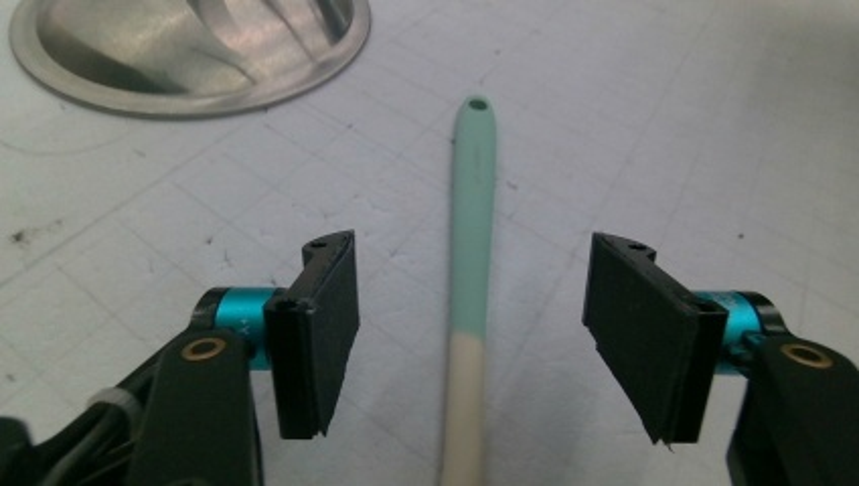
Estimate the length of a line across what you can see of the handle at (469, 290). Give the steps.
Actual size ≈ 1.1 cm
Endpoints: (450, 290), (486, 291)
Size in the image = sqrt((486 - 450)^2 + (291 - 290)^2) = 36 px
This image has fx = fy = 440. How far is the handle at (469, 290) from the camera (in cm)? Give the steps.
Depth = focal length * actual size / size in the image = 440 * 1.1 / 36 = 13.4 cm
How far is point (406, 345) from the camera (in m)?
0.123
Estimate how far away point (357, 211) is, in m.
0.147
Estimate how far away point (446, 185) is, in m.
0.158
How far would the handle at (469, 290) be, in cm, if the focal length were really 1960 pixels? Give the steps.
Depth = focal length * actual size / size in the image = 1960 * 1.1 / 36 = 59.9 cm
